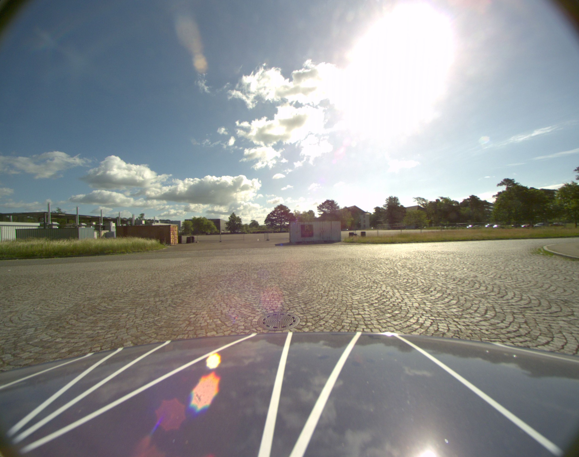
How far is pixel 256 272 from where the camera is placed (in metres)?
8.26

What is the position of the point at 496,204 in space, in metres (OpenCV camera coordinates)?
(58.01, -7.25, 57.21)

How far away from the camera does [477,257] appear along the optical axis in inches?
430

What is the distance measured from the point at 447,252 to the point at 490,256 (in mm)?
2467

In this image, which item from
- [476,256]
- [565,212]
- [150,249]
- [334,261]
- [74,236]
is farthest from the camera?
[565,212]

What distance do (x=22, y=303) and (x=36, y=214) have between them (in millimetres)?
71447

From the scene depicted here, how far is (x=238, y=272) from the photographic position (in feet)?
27.1

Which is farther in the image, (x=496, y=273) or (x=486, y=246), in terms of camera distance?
(x=486, y=246)

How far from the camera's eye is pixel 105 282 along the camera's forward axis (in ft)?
23.5

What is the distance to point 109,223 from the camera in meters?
65.7

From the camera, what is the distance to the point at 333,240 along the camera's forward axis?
24.8m

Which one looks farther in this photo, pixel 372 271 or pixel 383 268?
pixel 383 268

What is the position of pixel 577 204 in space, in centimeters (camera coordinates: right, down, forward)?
(5648, -528, 4010)

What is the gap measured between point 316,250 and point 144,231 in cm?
2147

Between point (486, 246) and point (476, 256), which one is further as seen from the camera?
point (486, 246)

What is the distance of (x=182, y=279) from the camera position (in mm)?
7340

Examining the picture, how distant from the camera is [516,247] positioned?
1589 cm

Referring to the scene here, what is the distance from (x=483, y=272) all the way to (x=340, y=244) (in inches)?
604

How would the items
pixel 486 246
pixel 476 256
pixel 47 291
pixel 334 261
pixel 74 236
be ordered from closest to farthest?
pixel 47 291, pixel 334 261, pixel 476 256, pixel 486 246, pixel 74 236

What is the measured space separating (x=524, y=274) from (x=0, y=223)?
206 feet

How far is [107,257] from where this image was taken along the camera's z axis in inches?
605

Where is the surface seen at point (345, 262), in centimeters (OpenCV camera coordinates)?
(275, 156, 1011)

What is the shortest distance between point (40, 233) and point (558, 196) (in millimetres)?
91435
